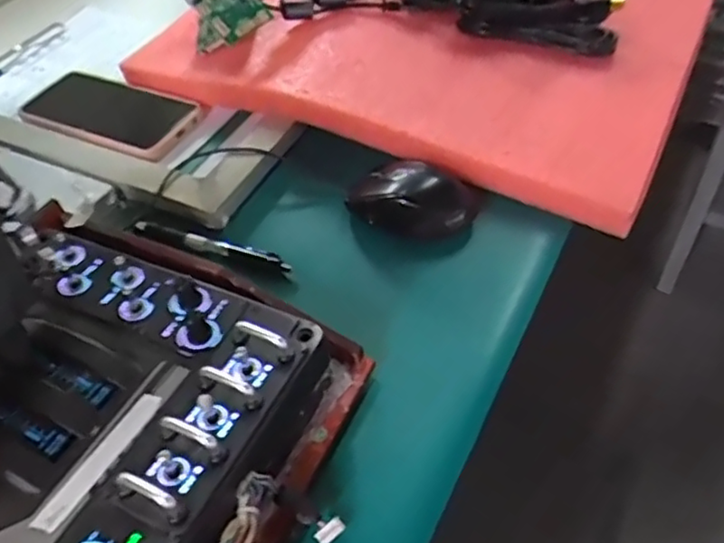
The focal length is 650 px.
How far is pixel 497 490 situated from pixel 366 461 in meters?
1.092

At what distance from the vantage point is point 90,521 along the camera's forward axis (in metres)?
0.296

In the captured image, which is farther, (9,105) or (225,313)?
(9,105)

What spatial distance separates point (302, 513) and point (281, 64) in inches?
15.66

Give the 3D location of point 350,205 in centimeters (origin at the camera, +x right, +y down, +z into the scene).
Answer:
(-0.9, -5.2, 51.3)

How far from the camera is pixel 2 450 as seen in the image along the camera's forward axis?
319mm

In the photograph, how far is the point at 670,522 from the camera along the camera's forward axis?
1.421 metres

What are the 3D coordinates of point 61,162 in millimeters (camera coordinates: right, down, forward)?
(-259, -94, 561)

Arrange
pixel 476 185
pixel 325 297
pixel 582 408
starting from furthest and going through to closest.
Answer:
pixel 582 408 → pixel 476 185 → pixel 325 297

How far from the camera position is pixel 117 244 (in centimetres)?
43.0

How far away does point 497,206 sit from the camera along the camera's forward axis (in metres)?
0.515

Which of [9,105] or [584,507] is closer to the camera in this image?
[9,105]

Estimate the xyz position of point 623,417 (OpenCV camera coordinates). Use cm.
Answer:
(52.0, 29.0, 129.2)

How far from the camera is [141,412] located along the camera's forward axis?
33.7 cm

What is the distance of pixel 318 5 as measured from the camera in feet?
2.075

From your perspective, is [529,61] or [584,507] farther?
[584,507]

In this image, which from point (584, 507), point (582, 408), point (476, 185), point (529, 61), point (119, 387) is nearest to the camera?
point (119, 387)

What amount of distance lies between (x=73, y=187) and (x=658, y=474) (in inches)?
51.25

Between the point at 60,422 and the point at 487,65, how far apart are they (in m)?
0.464

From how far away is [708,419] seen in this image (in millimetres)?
1322

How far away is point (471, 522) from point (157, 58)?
1.184 meters

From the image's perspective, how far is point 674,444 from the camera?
132.7cm

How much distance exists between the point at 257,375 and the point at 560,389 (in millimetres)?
1011
